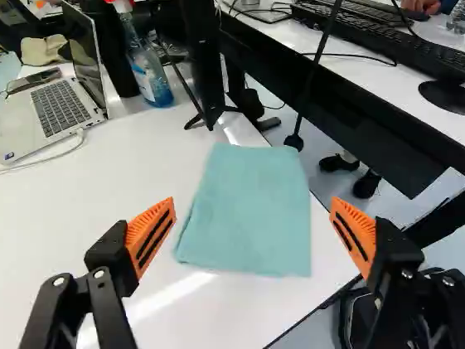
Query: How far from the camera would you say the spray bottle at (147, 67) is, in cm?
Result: 47
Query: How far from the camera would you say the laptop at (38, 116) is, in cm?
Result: 50
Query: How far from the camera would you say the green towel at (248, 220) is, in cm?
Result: 31
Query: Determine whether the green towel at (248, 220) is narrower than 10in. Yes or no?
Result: yes
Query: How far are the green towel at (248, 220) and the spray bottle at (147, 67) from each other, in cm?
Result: 42
